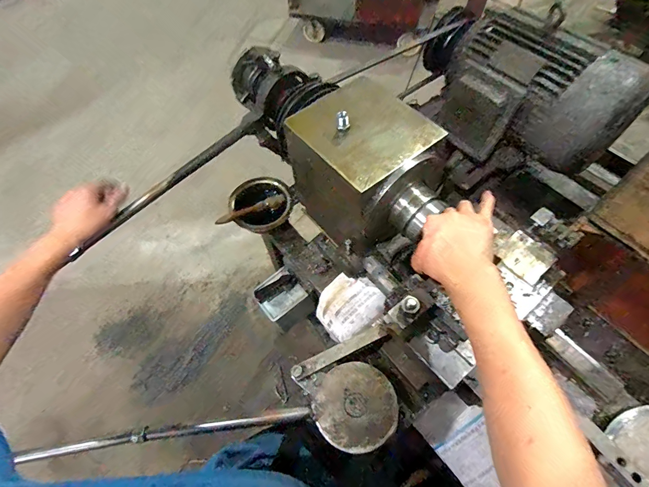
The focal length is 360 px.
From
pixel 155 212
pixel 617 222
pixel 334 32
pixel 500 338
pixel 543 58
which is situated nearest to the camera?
pixel 500 338

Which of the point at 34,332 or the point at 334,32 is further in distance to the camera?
the point at 334,32

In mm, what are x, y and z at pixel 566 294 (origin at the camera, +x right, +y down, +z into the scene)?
(450, 95, 660)

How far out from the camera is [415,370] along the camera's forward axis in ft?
1.512

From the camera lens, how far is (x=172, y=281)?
151.9cm

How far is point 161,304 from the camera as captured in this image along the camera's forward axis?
4.828 ft

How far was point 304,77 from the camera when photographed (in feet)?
2.044

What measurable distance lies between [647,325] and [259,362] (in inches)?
43.90

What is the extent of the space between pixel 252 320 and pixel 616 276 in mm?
1132

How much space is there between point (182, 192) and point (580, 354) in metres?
1.528

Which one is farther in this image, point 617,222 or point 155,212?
point 155,212

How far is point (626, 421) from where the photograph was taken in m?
0.428

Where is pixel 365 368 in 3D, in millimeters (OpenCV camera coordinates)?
(52, 160, 455)

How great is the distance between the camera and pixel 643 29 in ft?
3.251

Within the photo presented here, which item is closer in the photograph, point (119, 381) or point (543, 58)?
point (543, 58)

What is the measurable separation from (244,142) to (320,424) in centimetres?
134.6

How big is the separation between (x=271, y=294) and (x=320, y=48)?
2278mm

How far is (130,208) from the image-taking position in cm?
57.0

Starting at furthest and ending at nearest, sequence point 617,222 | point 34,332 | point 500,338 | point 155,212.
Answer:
1. point 155,212
2. point 34,332
3. point 617,222
4. point 500,338

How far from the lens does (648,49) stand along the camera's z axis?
0.979 metres

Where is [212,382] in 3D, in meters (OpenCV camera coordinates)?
(-0.412, 0.515, 1.315)

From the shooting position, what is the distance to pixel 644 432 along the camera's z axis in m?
0.424

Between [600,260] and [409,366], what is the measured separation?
1.390 ft
